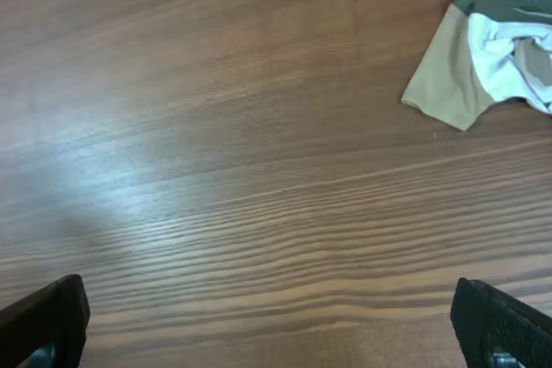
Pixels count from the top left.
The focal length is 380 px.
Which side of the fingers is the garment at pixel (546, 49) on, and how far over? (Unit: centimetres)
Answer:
right 26.3
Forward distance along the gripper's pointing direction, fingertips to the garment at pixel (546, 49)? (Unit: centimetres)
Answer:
31.3
